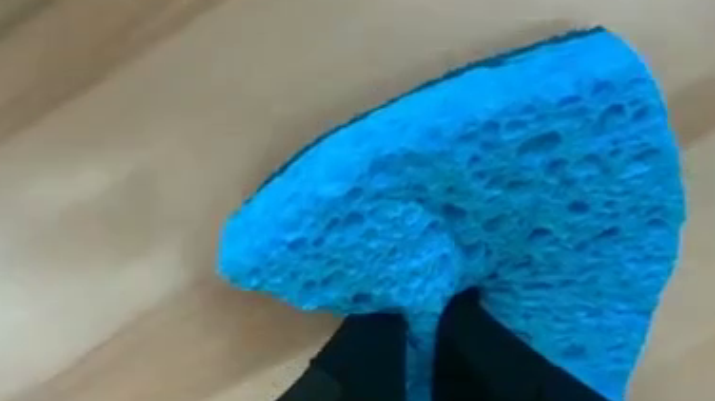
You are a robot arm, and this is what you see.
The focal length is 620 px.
### what depth is the blue sponge at (487, 253) at
approx. 8.8 cm

### what's the real distance pixel (575, 135) to pixel (348, 362)
approx. 4.1 cm

### Give the depth of pixel (248, 208) relative to the camera.
approx. 8.5 cm

### How far are the blue sponge at (487, 253) and pixel (248, 208) from each other?
approx. 3.5 cm

### From this vantage point, how far off is pixel (575, 135)?
approx. 8.0 cm

### i need the depth for pixel (398, 274)
approx. 8.6 cm

### Between pixel (348, 362) and pixel (137, 335), what's closest to the camera?
pixel (348, 362)

